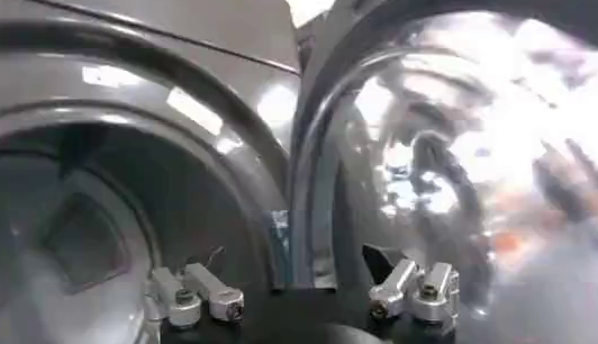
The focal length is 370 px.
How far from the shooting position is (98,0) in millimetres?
374

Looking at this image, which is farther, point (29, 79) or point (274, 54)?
point (274, 54)

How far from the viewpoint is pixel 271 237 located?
0.49 metres

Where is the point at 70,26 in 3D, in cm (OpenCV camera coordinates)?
(-22.4, -14.2, 34.8)

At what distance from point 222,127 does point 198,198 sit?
0.09 metres

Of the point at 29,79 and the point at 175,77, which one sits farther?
the point at 175,77

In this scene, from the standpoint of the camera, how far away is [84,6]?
362 millimetres

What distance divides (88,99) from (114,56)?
0.198ft

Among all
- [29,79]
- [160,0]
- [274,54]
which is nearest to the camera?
[29,79]

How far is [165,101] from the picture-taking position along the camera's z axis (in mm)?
416

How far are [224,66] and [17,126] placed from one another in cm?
24.7

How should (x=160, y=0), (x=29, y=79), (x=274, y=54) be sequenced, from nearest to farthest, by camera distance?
(x=29, y=79)
(x=160, y=0)
(x=274, y=54)

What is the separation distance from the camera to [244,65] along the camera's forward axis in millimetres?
512

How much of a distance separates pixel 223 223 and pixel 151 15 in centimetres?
26.0

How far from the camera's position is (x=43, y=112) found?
0.33 meters

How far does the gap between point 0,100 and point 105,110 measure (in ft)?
0.28

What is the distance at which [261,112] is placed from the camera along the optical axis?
0.52 m

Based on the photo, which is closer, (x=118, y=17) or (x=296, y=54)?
(x=118, y=17)

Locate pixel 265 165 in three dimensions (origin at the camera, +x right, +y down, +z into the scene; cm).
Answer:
(-4.6, -0.8, 50.6)

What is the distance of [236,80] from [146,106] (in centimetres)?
13.7

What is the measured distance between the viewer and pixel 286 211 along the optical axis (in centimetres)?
50.8

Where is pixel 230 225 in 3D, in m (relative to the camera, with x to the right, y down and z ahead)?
(-0.087, 0.068, 0.469)

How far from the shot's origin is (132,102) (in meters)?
0.39
